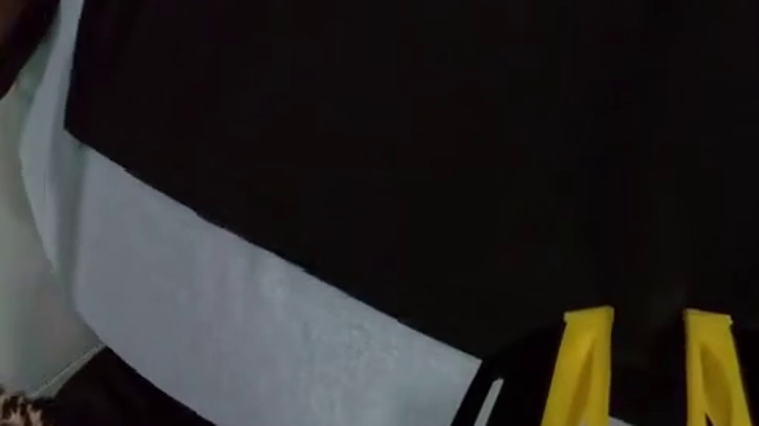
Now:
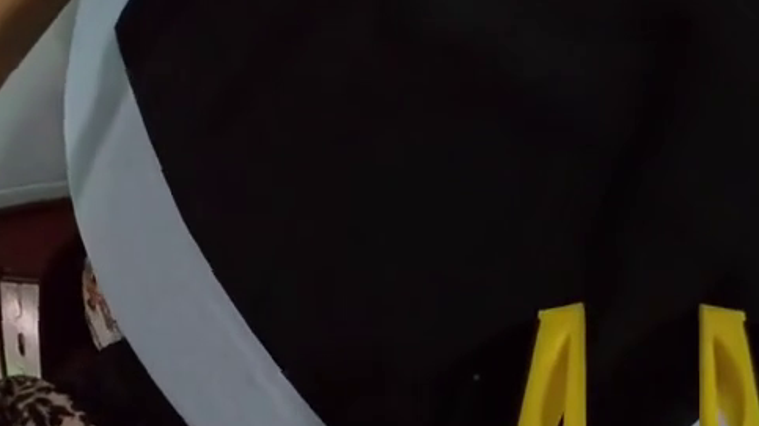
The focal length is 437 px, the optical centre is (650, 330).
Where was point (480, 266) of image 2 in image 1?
out of view
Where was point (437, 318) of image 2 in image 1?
[457, 84]
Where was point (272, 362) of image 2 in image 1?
[290, 280]
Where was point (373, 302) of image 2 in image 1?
[377, 114]
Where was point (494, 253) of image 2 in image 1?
out of view
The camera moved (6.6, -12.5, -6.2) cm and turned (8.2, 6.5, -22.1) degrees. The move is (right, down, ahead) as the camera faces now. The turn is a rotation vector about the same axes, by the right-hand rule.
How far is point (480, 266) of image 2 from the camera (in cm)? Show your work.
Match in image 1: out of view, so can't triangulate
Estimated depth ≈ 25.5 cm
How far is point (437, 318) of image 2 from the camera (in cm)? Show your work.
Match in image 1: (457, 84)
Lens distortion: too large to triangulate
Estimated depth ≈ 26.6 cm
